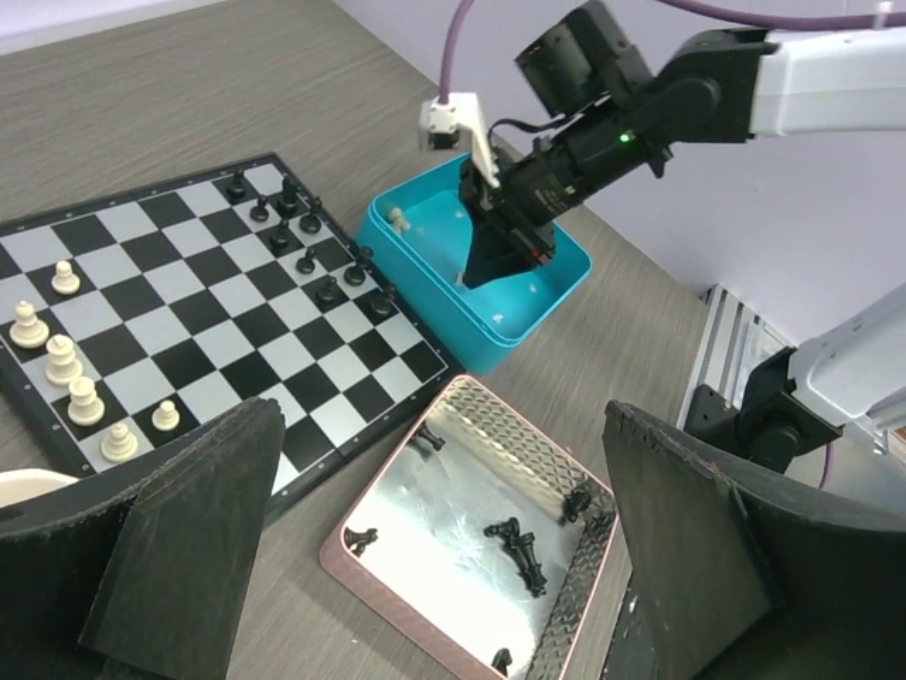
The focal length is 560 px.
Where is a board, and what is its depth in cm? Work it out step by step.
Position in the image: (196, 315)
Endpoints: (41, 442), (337, 225)
Size in pixels = sqrt((337 - 41)^2 + (442 - 225)^2) = 367 px
True size ≈ 28.6 cm
Distance = focal length * true size / size in pixels = 560 * 28.6 / 367 = 43.6 cm
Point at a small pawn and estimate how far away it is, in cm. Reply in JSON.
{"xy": [118, 445], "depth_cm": 33.0}
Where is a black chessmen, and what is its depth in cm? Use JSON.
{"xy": [259, 213], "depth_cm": 47.7}
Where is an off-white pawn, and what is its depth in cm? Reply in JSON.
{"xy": [87, 407], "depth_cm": 33.3}
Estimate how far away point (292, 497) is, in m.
0.372
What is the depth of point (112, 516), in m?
0.074
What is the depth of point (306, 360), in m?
0.428
